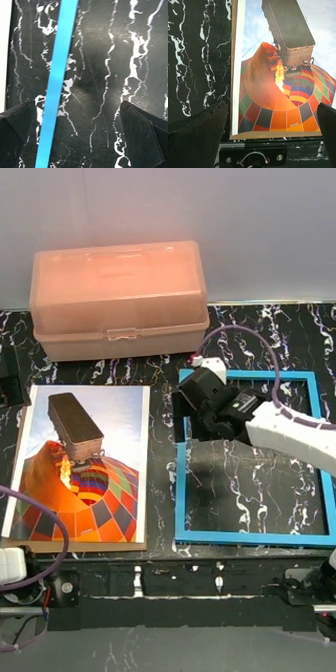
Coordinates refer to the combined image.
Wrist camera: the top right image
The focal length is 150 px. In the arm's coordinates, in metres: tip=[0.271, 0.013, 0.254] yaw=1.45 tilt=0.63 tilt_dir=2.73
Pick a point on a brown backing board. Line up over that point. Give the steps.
Brown backing board: pixel (275, 134)
Spot straight below the gripper: (253, 66)
Gap right in the picture ≈ 0.056 m
Gap up in the picture ≈ -0.198 m
Picture right, in the arm's axes = (cos(yaw), sin(yaw)) = (cos(1.45), sin(1.45)) = (0.121, 0.993)
Picture up, in the arm's axes = (-sin(yaw), cos(yaw)) = (-0.993, 0.121)
Move = gap right × picture right + gap up × picture up = 0.056 × (0.121, 0.993) + (-0.198) × (-0.993, 0.121) = (0.203, 0.032) m
New position = tip + move = (0.271, 0.013) + (0.203, 0.032) = (0.474, 0.045) m
Distance to move = √(0.203² + 0.032²) = 0.206 m
Lined up to begin with (within 0.02 m)? 0.206 ≥ 0.02, so no
